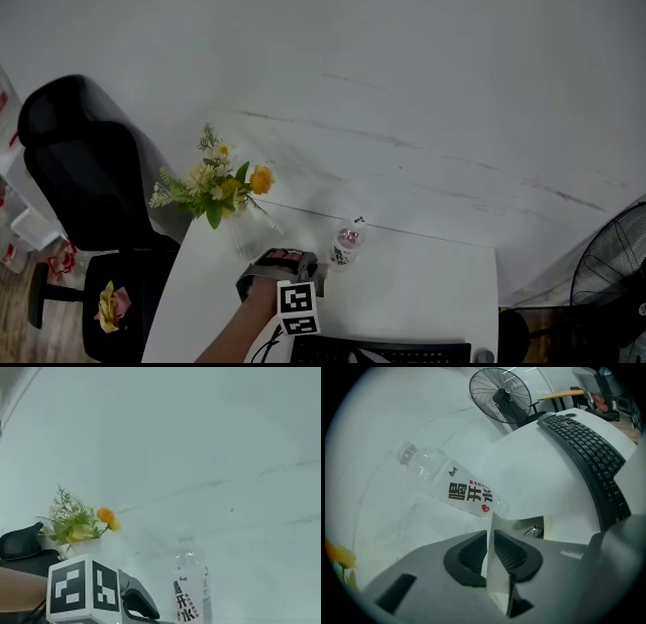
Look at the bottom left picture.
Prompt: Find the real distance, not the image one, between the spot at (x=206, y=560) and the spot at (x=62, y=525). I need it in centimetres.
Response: 33.5 cm

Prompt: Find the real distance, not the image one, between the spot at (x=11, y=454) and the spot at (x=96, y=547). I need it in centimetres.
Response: 117.0 cm

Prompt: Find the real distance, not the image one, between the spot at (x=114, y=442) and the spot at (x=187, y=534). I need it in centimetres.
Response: 35.5 cm

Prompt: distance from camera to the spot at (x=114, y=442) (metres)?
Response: 0.557 m

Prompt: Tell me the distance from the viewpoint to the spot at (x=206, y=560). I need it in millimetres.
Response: 380 mm

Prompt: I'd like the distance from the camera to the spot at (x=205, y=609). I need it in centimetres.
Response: 24.4 cm

